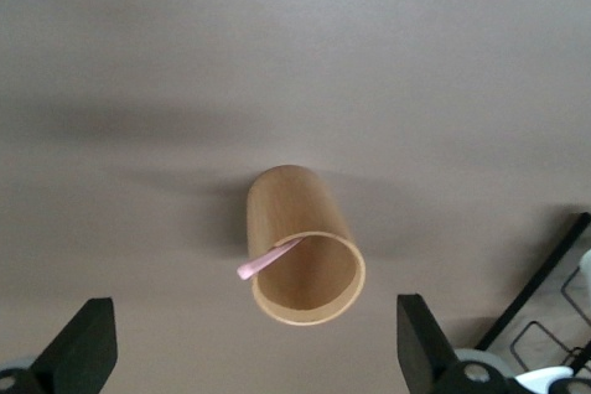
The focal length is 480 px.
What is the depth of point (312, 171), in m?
0.455
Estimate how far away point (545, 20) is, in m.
0.438
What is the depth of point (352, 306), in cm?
50.6
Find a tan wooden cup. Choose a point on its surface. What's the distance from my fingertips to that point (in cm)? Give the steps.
Where the fingertips would meet: at (257, 302), depth: about 16.4 cm
Tan wooden cup: at (312, 284), depth: about 39.4 cm
Ahead = object depth - fingertip depth = 39.4 - 16.4 = 23.0 cm
Right of the fingertips: about 3.0 cm
Down from the fingertips: about 6.9 cm
Total distance = sqrt(ahead^2 + right^2 + down^2) = sqrt(23.0^2 + 3.0^2 + 6.9^2) = 24.2 cm
